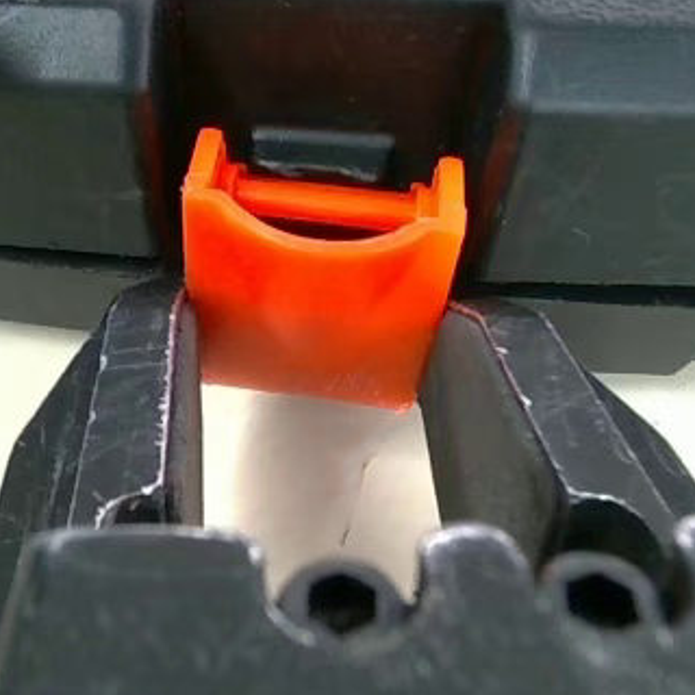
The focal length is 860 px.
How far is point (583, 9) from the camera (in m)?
0.08
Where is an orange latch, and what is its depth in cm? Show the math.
Location: (302, 313)
Edges: (186, 254), (449, 286)
Apparent span = sqrt((449 - 186)**2 + (286 - 254)**2) = 265 px
Real span ~ 2.6 cm
Distance from the camera = focal length * real span / apparent span = 860 * 2.6 / 265 = 8.4 cm
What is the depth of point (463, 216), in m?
0.08
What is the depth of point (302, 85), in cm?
8.7
